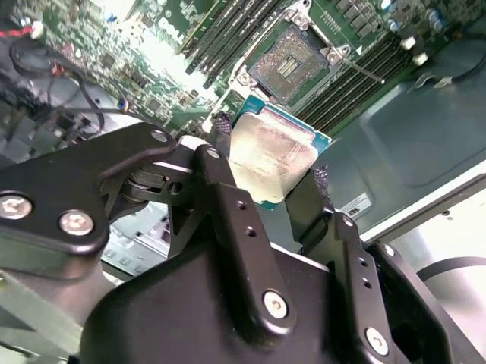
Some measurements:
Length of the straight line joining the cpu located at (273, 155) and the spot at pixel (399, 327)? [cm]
Straight line: 8.3 centimetres.

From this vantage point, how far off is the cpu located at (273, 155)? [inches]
5.6 inches.

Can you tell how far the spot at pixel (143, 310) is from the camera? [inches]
Close to 2.2 inches.

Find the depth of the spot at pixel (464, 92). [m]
Its depth is about 0.228 metres.

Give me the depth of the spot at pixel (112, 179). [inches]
Approximately 3.2 inches.

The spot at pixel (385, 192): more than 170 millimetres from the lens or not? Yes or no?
yes

